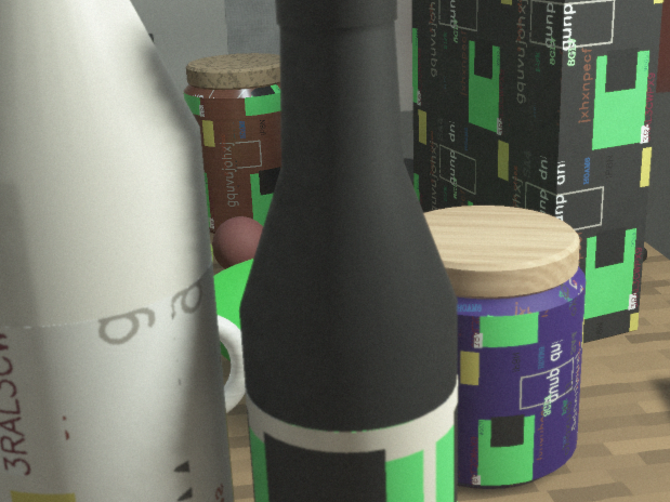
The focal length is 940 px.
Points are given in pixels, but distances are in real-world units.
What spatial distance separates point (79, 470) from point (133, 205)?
70mm

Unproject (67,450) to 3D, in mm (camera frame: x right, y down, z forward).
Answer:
(-67, 50, 235)

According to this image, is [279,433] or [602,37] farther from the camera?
[602,37]

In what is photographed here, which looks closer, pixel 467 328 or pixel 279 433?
pixel 279 433

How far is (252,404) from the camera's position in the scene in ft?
0.84

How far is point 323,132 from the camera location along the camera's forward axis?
228 millimetres

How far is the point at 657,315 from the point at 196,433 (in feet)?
1.27

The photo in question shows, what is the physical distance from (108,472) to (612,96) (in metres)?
0.35

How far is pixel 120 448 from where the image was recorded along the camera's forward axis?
239 millimetres

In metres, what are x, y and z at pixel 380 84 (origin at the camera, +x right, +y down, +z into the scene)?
(0.011, -0.040, 0.227)

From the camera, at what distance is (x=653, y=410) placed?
0.46m

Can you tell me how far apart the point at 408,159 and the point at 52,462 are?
628mm

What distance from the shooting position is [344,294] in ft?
0.76

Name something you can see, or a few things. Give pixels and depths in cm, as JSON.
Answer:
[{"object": "jar", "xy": [513, 340], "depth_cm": 37.7}, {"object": "ball", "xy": [236, 240], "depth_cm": 63.2}]

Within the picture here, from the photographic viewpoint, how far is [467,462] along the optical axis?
399 millimetres

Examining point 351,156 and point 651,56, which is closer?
point 351,156

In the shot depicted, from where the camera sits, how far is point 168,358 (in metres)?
0.24

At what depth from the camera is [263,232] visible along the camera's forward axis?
0.815ft
